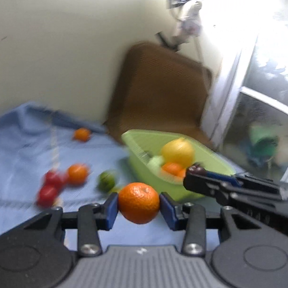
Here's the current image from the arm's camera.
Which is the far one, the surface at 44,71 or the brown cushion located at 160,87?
the brown cushion located at 160,87
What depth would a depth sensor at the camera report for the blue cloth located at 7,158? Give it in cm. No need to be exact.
about 23 centimetres
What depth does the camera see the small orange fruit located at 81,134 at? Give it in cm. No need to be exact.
about 37 centimetres
